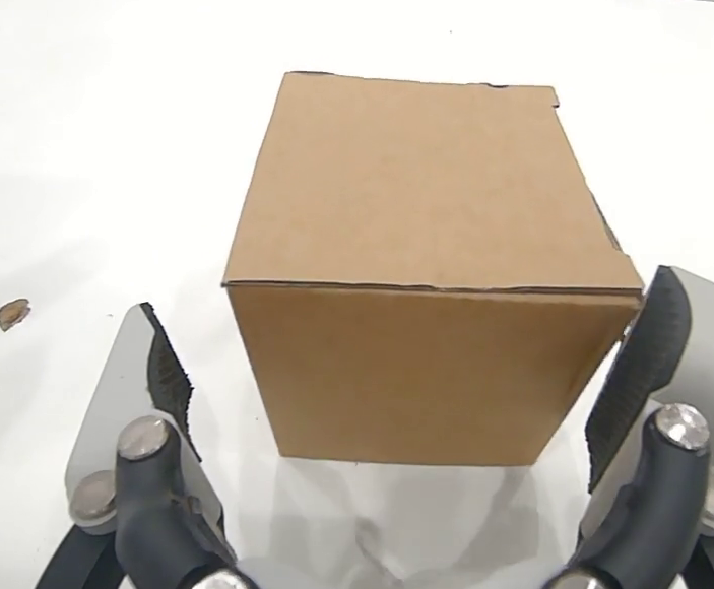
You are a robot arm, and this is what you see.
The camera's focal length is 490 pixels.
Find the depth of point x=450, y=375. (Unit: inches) It's about 4.6 inches away.
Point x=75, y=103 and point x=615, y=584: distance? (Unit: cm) Just about 33.2 centimetres.
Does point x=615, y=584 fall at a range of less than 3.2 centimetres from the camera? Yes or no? No
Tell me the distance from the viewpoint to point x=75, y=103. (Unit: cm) Depth: 29.1 centimetres.
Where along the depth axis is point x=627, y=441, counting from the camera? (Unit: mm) Looks like 78 millimetres.
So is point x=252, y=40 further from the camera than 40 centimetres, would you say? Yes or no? No
